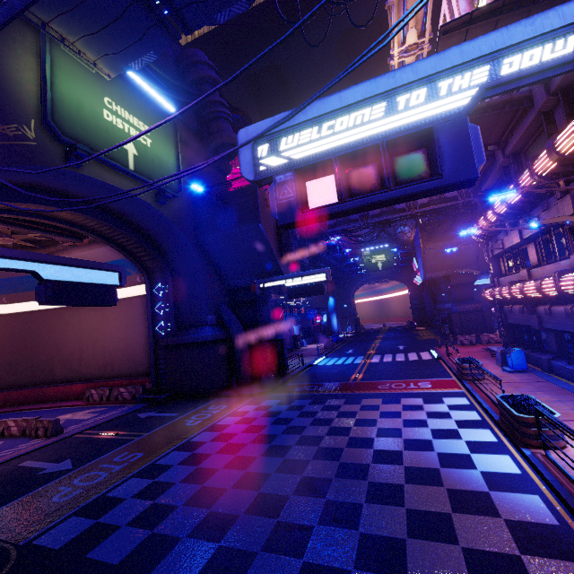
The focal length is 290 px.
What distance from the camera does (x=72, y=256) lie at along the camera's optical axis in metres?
21.2

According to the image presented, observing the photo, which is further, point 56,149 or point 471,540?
point 56,149

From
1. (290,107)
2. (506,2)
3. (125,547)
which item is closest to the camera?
(125,547)

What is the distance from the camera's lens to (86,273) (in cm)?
1049

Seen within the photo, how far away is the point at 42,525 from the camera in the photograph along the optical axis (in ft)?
24.0

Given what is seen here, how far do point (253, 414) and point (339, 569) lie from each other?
379 inches

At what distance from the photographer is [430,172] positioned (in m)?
3.55

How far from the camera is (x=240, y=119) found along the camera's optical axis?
52531 millimetres

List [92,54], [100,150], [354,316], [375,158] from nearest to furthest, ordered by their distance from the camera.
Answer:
[375,158] < [92,54] < [100,150] < [354,316]

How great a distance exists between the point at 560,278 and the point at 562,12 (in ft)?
36.7

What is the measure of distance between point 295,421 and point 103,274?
9940mm

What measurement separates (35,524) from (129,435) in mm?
6025

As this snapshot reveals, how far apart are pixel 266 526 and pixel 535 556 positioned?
494 cm

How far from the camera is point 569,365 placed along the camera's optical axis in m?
13.1

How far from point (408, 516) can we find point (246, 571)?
3475 mm

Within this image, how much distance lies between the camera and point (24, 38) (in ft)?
38.3

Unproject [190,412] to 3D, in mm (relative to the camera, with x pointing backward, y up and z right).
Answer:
(-15969, -6961, -5365)

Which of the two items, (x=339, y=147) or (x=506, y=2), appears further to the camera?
(x=506, y=2)

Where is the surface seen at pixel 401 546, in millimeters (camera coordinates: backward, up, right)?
(-5379, -4866, 2143)

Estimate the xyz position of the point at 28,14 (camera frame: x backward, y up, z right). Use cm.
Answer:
(-989, 938, -892)

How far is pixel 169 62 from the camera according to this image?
21.6 meters

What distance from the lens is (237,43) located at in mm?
70188

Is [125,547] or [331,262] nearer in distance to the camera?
[125,547]
